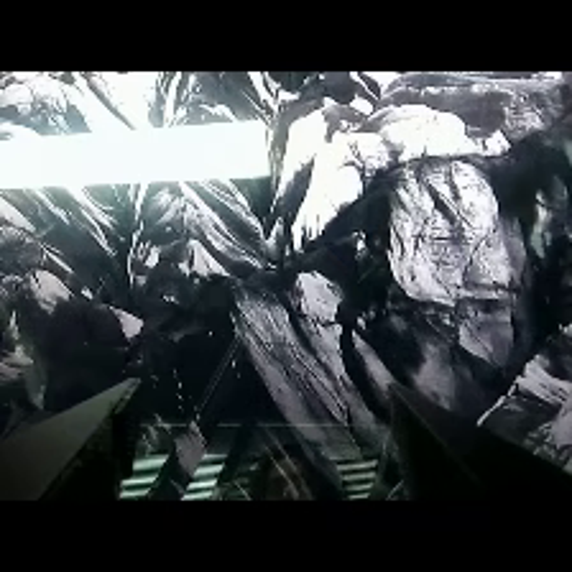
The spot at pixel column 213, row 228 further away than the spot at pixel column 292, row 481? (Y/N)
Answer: N
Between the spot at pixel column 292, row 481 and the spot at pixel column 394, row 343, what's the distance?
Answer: 0.136 metres
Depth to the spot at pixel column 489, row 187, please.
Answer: 0.298 metres
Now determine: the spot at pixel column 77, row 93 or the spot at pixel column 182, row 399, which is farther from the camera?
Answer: the spot at pixel column 182, row 399
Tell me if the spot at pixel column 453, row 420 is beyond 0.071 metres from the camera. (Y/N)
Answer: Y
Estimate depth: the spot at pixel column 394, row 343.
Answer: 0.349 metres
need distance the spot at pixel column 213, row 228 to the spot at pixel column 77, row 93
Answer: 0.103 metres
